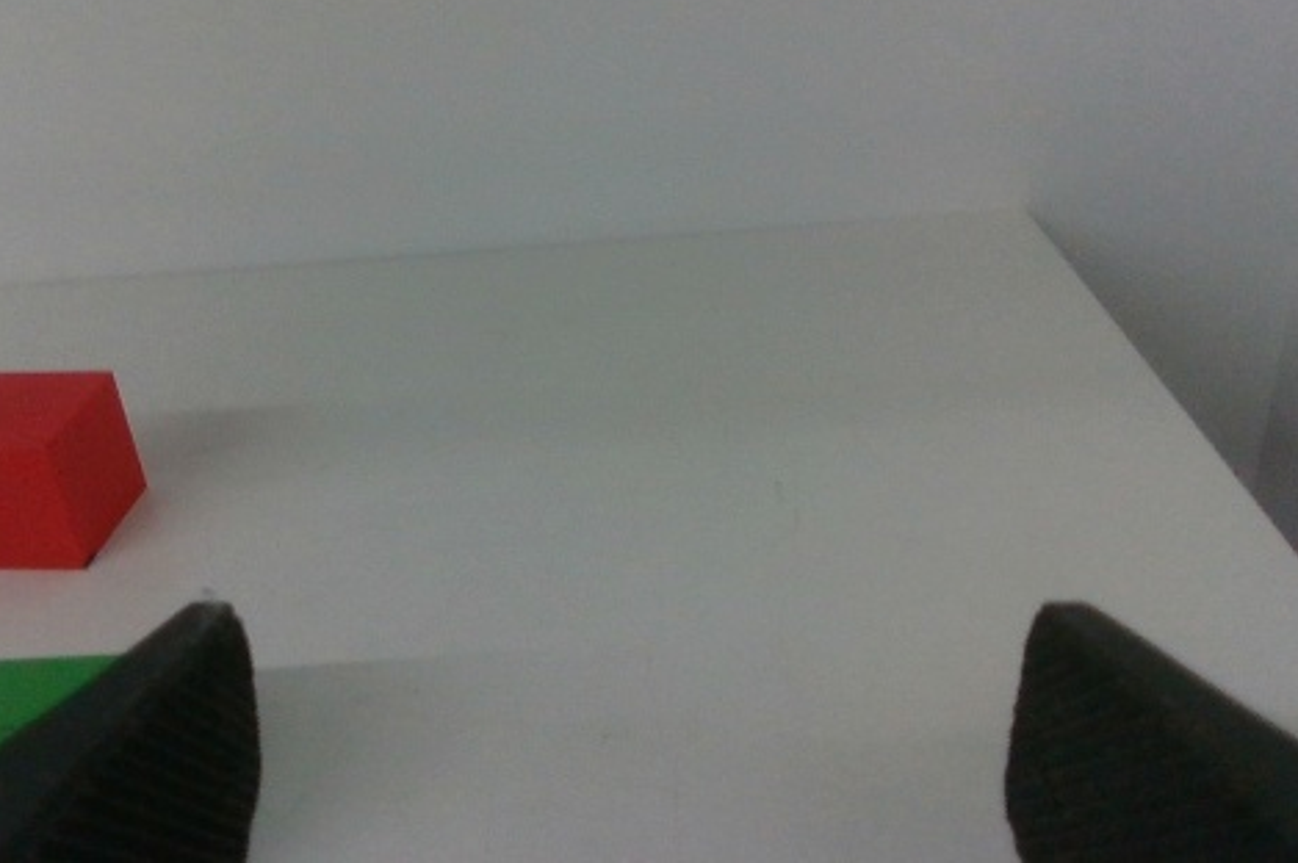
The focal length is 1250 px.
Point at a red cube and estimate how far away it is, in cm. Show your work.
Pixel: (23, 457)
Edges: (23, 373), (28, 567)
Size in pixels = √((28 - 23)² + (567 - 373)²) = 194 px
Actual size ≈ 6.8 cm
Depth = focal length × actual size / size in pixels = 1250 × 6.8 / 194 = 43.8 cm
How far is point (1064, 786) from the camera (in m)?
0.107
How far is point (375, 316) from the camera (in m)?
0.578
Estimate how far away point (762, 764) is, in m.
0.322
